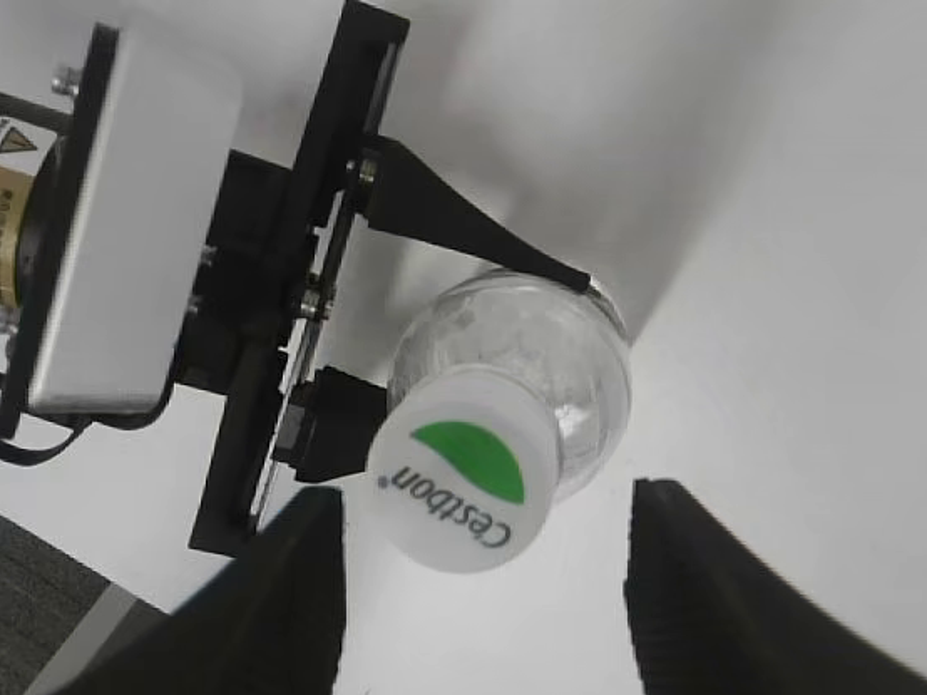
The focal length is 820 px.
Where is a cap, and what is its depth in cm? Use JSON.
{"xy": [464, 464], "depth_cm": 12.5}
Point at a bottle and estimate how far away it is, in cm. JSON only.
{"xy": [509, 389], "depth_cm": 13.0}
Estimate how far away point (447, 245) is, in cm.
22.1
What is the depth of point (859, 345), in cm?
28.3
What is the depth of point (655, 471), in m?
0.302
